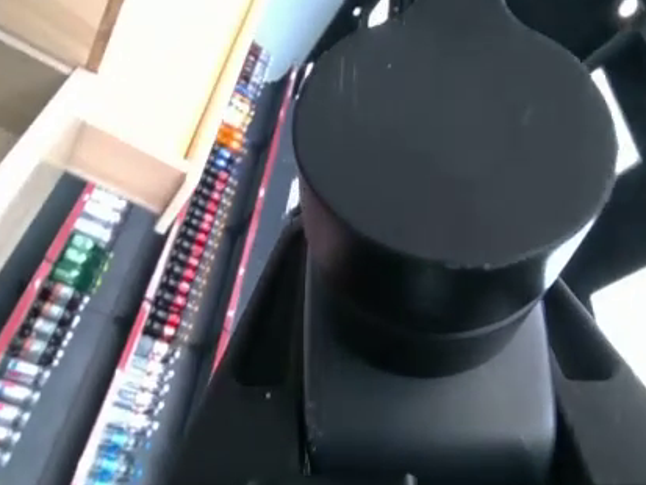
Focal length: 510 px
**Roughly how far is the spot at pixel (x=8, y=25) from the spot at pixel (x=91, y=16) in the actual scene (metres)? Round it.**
~0.11 metres.

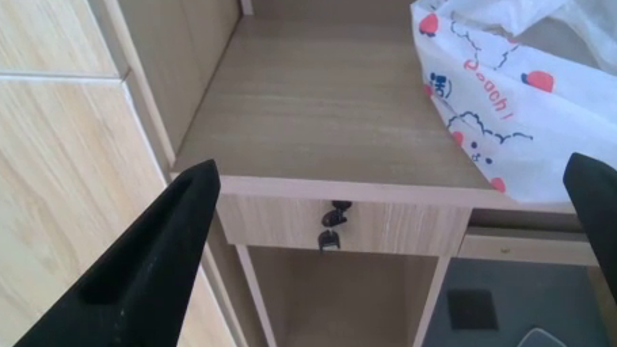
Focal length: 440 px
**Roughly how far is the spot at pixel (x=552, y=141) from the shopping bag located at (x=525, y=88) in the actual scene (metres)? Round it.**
~0.06 metres.

